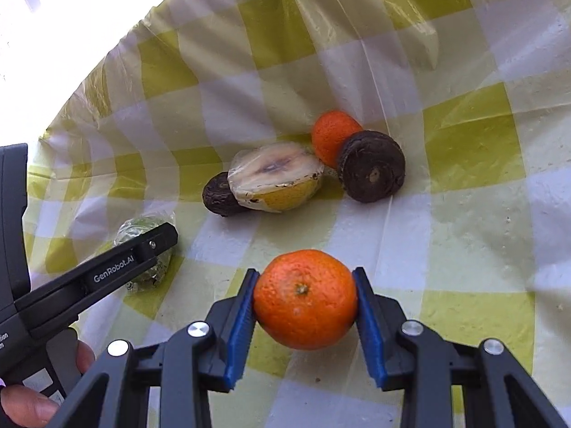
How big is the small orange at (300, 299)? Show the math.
Real size: about 3.8 cm
Edges: (253, 299), (356, 299)
Size in the image = 356 - 253 = 103 px
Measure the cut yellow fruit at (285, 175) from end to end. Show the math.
Real size: about 5.9 cm
Edges: (230, 189), (323, 166)
Size in the image = sqrt((323 - 230)^2 + (189 - 166)^2) = 96 px
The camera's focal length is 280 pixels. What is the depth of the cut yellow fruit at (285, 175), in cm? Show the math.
Depth = focal length * real size / size in the image = 280 * 5.9 / 96 = 17.2 cm
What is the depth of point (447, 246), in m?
0.127
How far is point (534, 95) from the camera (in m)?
0.105
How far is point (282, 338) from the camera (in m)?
0.094
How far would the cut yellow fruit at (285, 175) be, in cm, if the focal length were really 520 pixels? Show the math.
Depth = focal length * real size / size in the image = 520 * 5.9 / 96 = 32.0 cm
